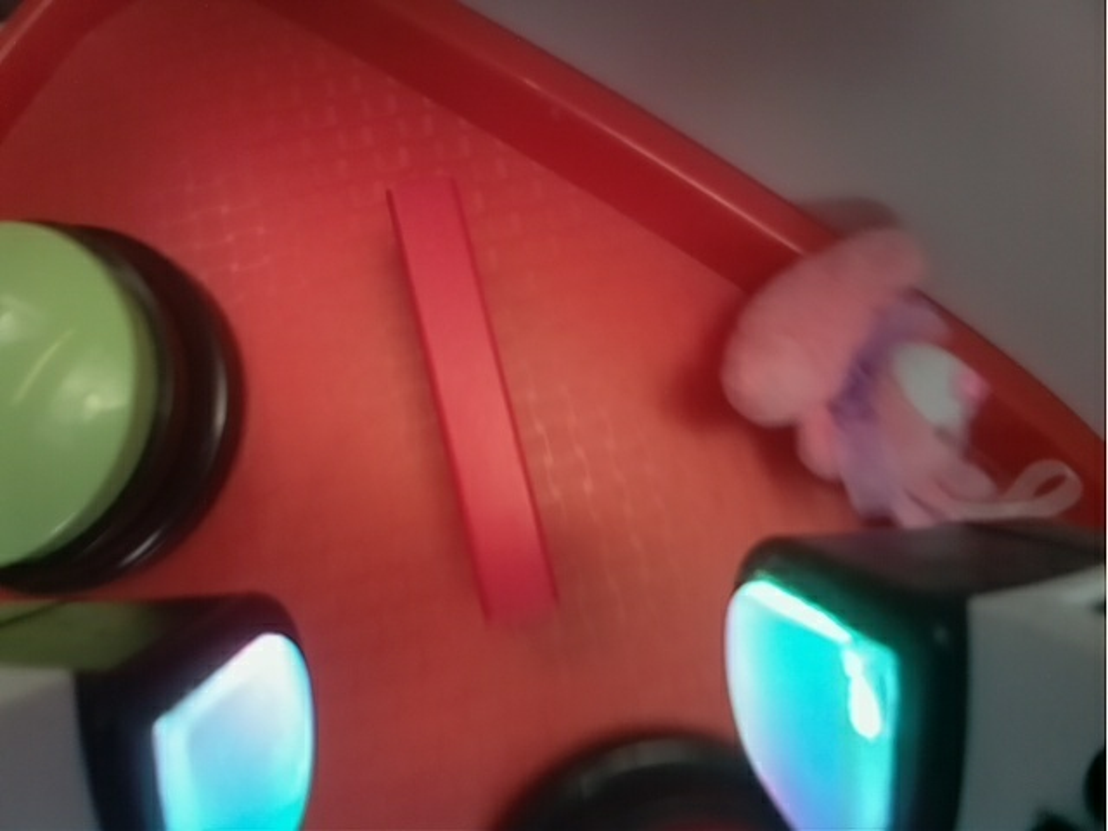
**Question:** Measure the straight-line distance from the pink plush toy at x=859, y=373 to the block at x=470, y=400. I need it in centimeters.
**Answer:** about 8.7 centimeters

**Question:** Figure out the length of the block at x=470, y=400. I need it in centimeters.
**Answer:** about 8.8 centimeters

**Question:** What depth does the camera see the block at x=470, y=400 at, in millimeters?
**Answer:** about 111 millimeters

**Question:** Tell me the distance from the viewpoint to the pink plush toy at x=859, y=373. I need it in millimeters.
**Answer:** about 125 millimeters

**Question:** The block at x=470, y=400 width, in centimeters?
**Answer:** about 1.3 centimeters

